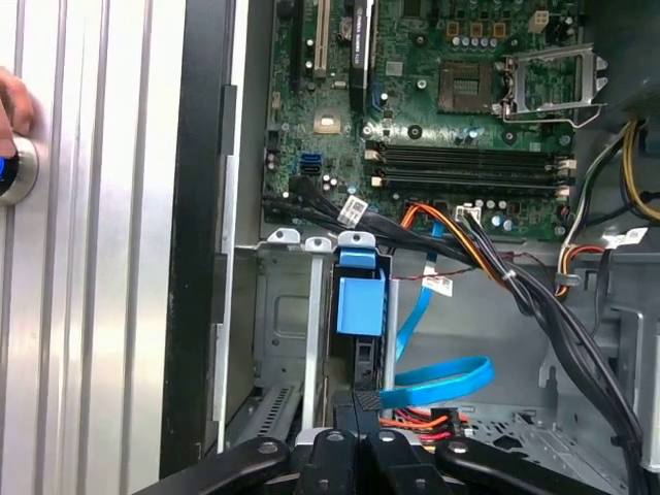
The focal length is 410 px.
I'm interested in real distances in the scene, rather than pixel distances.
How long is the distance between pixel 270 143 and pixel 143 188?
0.125m

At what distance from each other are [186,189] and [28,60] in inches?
12.48

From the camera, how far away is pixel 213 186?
179 mm

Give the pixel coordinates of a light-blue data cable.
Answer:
(438, 376)

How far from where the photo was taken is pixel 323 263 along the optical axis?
0.644 feet

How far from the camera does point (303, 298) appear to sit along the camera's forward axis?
349 millimetres

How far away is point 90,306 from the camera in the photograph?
365mm

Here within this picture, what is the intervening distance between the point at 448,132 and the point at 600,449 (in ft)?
0.826

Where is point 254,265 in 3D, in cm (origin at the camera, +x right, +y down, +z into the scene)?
(-6.0, 1.1, 33.6)

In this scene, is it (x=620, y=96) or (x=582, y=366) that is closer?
(x=582, y=366)

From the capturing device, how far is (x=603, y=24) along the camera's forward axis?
302 millimetres

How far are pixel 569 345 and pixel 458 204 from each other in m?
0.131

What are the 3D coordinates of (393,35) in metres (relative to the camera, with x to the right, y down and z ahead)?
(0.054, -0.176, 0.331)

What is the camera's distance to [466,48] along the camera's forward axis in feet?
1.071

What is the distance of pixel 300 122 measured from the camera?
33.4 centimetres

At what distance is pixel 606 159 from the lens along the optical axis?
1.018ft

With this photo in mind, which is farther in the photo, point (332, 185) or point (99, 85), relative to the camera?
point (99, 85)

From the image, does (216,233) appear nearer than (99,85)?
Yes
